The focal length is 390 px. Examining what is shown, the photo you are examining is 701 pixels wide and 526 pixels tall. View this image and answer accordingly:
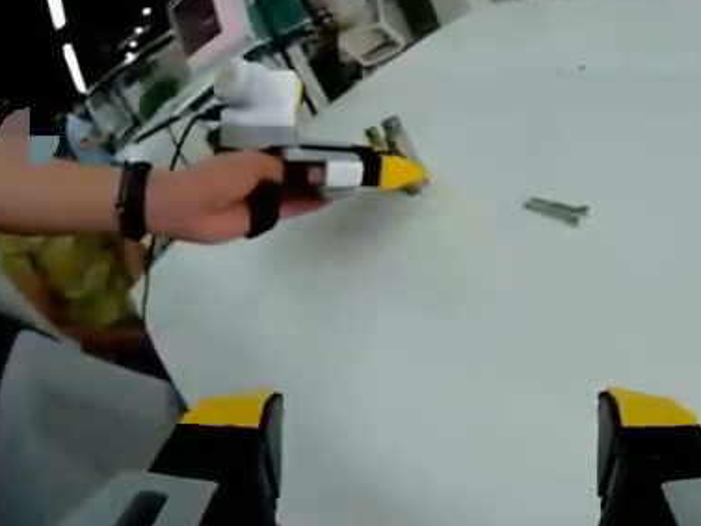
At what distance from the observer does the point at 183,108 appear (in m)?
0.64

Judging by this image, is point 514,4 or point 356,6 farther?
point 356,6

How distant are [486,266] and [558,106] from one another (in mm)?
247

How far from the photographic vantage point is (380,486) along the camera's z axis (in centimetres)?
19.5

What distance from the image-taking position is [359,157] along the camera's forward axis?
334 millimetres

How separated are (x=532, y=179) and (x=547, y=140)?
66 mm

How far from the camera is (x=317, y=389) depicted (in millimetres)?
267

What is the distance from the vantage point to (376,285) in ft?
1.03

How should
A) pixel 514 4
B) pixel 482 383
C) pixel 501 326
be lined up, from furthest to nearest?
pixel 514 4 → pixel 501 326 → pixel 482 383

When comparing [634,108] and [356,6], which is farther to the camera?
[356,6]

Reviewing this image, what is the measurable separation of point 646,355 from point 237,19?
2.913 feet

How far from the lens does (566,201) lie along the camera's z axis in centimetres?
27.3

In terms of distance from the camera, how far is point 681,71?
306 mm

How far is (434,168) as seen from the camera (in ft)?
1.30

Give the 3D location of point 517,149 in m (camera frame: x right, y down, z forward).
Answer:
(0.164, -0.112, 0.352)

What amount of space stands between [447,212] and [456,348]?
141mm

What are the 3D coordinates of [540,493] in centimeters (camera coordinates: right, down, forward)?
(8.4, 11.5, 15.0)

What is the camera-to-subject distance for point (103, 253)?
95.1cm

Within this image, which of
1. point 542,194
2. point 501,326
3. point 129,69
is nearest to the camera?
point 501,326

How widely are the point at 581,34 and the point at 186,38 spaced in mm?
921

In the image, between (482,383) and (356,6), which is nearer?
(482,383)

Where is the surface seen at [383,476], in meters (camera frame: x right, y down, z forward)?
(0.013, 0.121, 0.199)

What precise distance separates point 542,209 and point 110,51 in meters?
5.70
